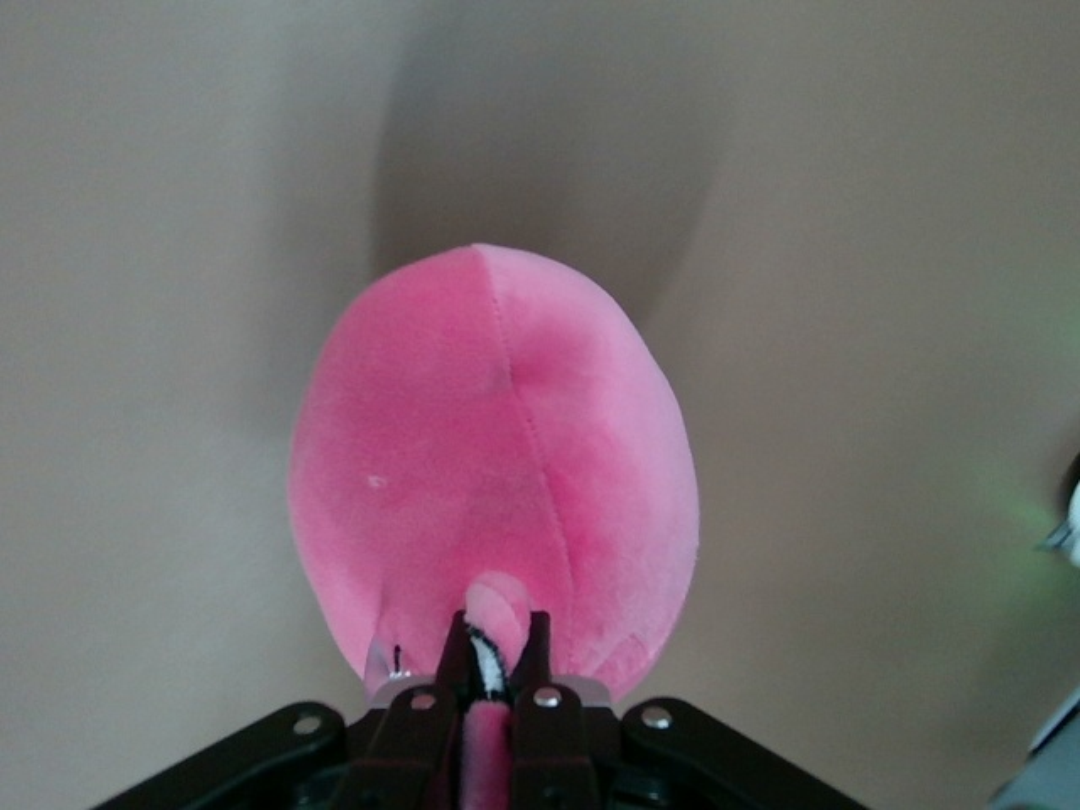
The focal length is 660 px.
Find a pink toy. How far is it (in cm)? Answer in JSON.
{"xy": [493, 468], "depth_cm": 17.3}
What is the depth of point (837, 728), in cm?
61.8
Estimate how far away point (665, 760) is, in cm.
10.2
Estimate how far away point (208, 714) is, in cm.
43.8
